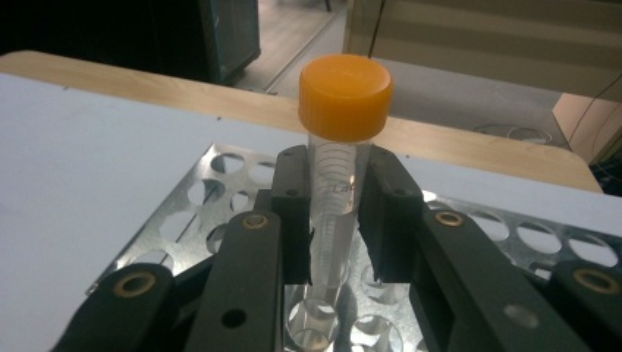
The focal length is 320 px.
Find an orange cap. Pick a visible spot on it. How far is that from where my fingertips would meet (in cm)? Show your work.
Where the fingertips would meet: pixel (335, 194), depth: about 11.2 cm
Orange cap: pixel (346, 82), depth: about 6.0 cm
Ahead = object depth - fingertip depth = 6.0 - 11.2 = -5.2 cm
Right of the fingertips: about -0.2 cm
Down from the fingertips: about -2.4 cm
Distance = sqrt(ahead^2 + right^2 + down^2) = sqrt((-5.2)^2 + (-0.2)^2 + (-2.4)^2) = 5.7 cm
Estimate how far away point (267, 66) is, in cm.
201.7
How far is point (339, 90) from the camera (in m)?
0.058
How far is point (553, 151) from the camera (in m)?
0.366
